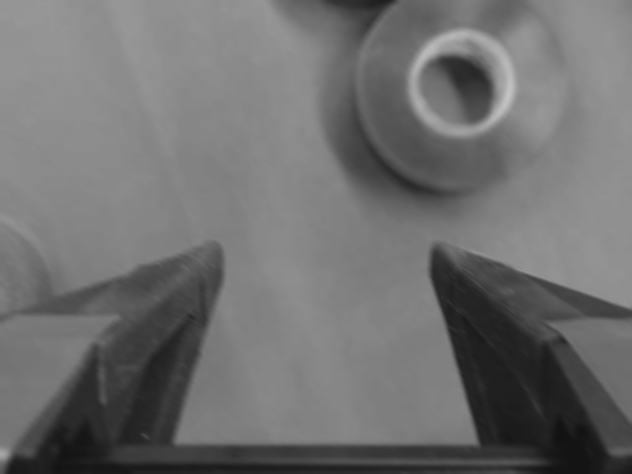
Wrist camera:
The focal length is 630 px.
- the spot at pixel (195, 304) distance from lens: 0.13 metres
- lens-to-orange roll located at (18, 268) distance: 0.22 metres
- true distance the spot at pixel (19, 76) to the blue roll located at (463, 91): 0.17 metres
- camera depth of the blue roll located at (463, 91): 0.24 metres
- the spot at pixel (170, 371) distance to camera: 0.13 metres
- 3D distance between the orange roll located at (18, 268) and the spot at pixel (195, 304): 0.12 metres
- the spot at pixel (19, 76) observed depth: 0.25 metres
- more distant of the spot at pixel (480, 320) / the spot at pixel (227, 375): the spot at pixel (227, 375)
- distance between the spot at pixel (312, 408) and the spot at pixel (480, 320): 0.13 metres
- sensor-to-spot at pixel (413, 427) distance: 0.23 metres
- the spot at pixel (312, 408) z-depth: 0.24 metres
